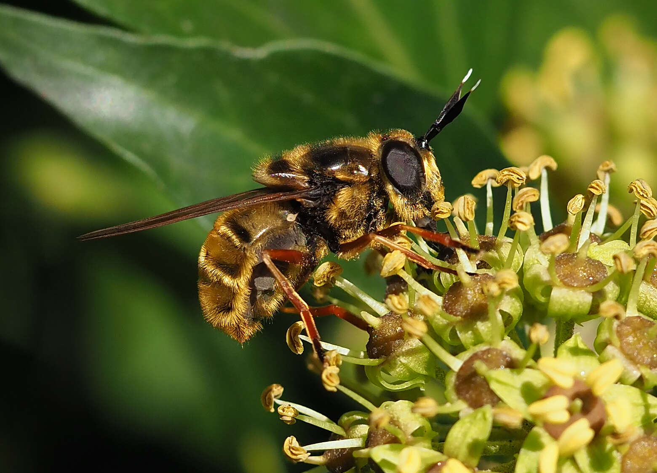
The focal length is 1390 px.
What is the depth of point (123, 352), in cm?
8.1
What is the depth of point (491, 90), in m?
0.08
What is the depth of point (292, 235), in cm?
6.2
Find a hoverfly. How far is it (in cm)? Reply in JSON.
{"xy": [309, 220], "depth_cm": 6.3}
